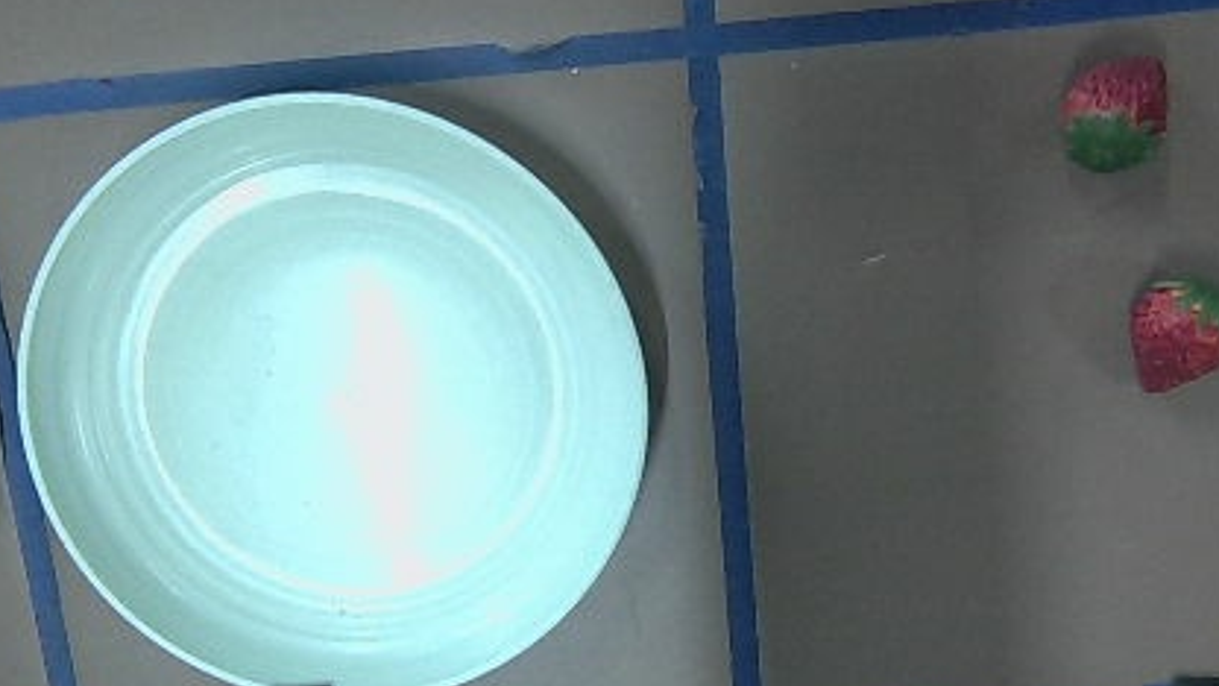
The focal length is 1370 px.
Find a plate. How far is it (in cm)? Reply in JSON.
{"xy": [338, 370], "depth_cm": 44.5}
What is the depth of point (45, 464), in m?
0.436
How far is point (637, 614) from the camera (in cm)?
47.1
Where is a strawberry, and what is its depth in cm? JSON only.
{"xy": [1117, 98], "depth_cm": 40.2}
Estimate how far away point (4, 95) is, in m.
0.432
